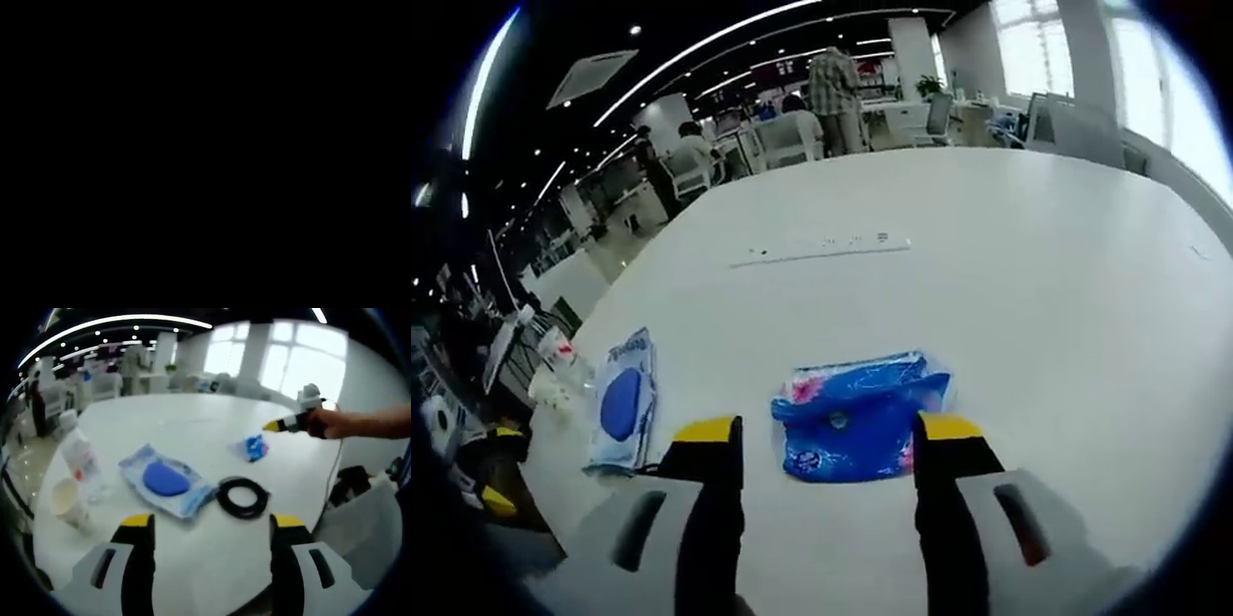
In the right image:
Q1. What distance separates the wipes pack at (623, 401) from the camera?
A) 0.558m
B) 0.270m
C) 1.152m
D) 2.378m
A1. B

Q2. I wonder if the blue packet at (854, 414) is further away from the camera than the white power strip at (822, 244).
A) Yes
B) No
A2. B

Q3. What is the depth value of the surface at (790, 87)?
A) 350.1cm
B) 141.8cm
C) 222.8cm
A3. C

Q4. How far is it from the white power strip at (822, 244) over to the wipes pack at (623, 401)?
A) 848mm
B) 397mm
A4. B

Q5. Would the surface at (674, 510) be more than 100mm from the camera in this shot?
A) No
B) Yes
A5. A

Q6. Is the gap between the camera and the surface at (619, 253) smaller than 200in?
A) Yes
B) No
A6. A

